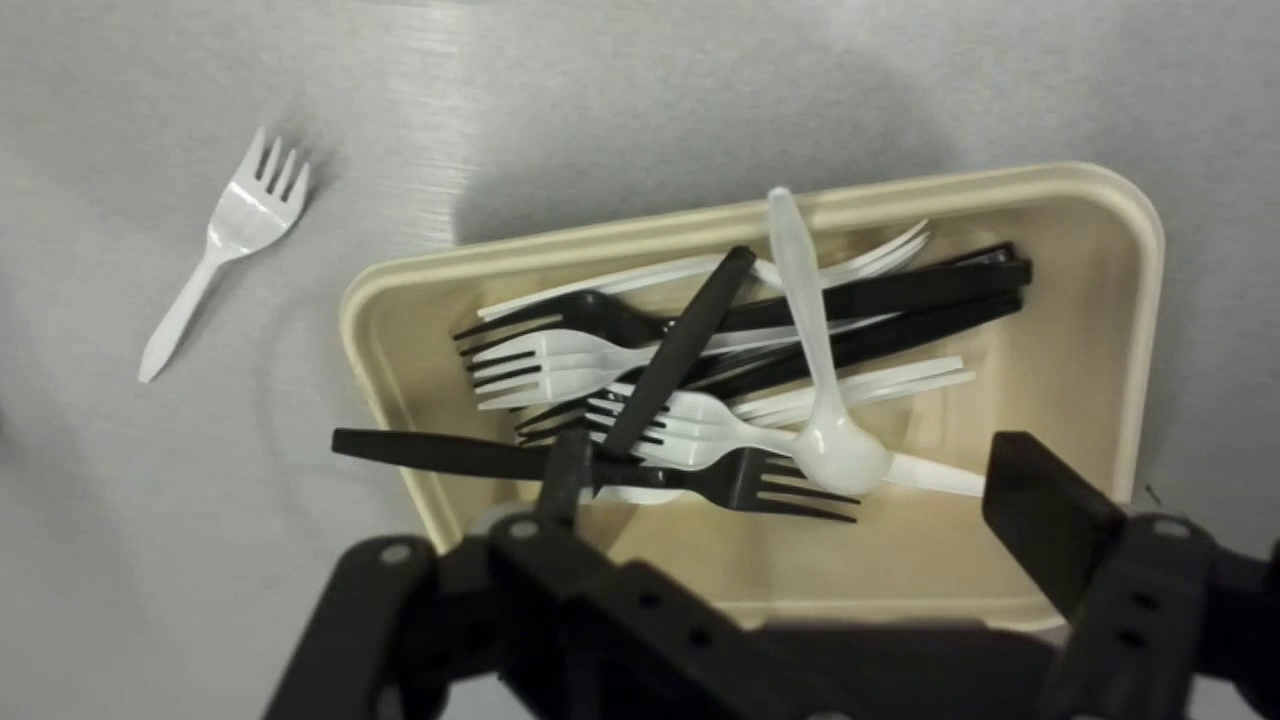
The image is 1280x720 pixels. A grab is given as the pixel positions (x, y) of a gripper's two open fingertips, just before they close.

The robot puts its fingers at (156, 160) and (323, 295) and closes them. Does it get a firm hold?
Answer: Yes

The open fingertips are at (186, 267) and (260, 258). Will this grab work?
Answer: No

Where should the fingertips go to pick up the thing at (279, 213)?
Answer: [[184, 232], [261, 291]]

